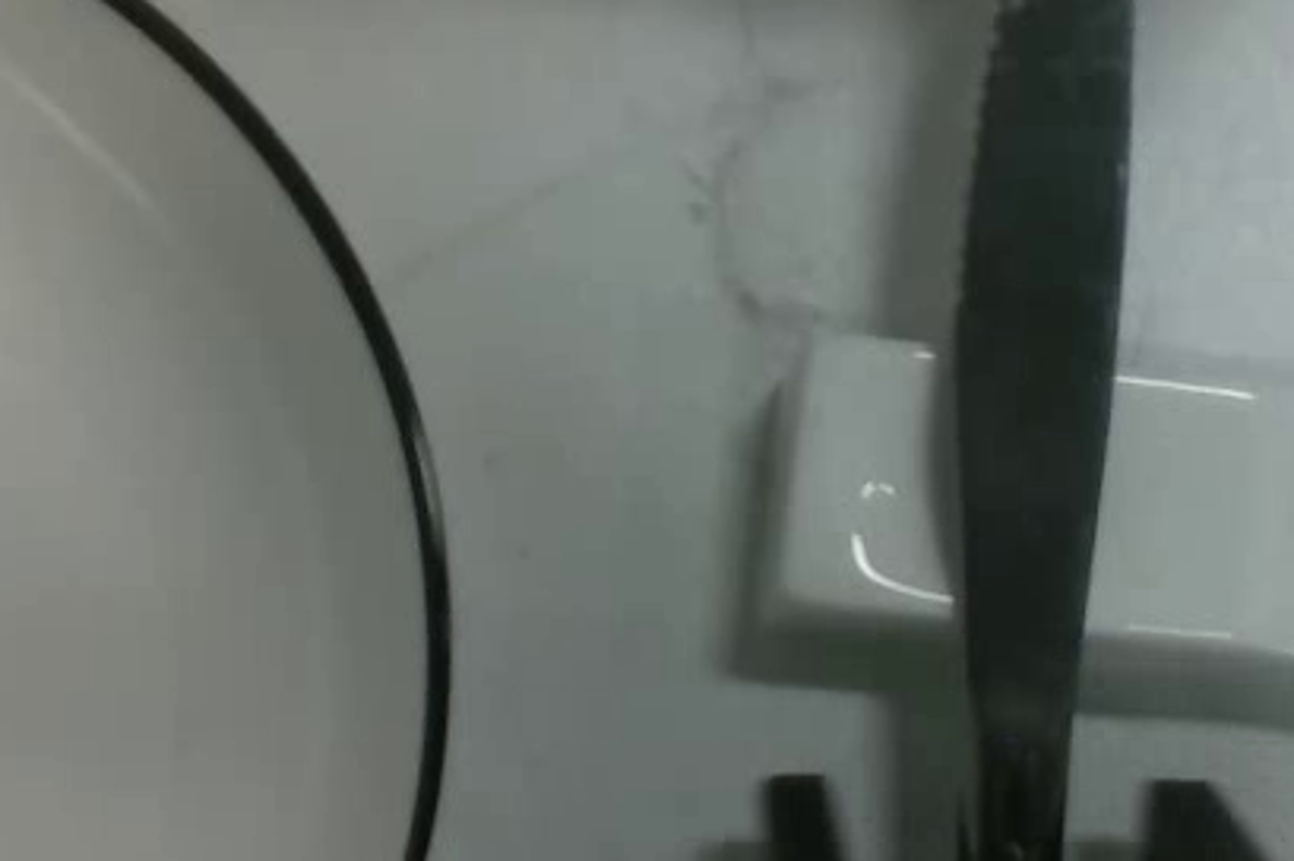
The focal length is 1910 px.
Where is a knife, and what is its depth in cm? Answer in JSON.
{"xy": [1042, 254], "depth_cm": 20.4}
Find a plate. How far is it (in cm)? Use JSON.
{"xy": [58, 587], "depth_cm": 21.0}
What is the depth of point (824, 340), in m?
0.204
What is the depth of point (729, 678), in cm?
21.1
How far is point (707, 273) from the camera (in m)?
0.220
